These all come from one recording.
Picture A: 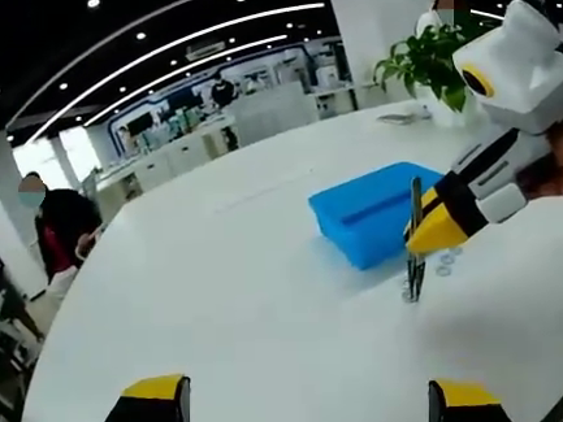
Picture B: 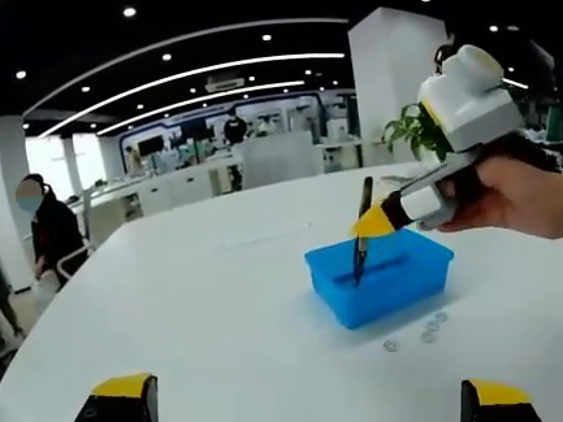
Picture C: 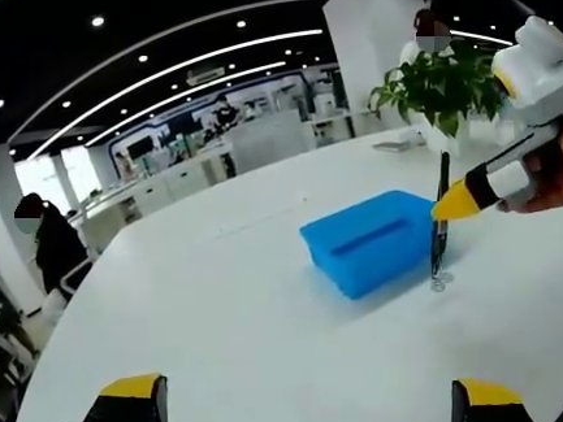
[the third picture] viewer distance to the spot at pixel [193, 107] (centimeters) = 488.3
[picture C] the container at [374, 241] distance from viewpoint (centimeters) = 37.6
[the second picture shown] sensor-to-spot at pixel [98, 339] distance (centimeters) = 33.5
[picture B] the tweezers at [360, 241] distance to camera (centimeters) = 26.2
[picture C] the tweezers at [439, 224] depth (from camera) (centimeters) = 21.7
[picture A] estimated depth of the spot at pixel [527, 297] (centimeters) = 17.5
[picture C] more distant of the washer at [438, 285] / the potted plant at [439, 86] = potted plant
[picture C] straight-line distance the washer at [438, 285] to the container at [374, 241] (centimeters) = 12.8
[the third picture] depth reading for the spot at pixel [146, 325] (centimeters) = 36.6
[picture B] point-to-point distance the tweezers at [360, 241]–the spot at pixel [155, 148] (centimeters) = 543.4
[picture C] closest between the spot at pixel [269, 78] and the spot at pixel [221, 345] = spot at pixel [221, 345]
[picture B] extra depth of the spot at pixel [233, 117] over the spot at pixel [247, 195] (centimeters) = 392.8
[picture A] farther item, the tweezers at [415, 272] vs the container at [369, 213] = container
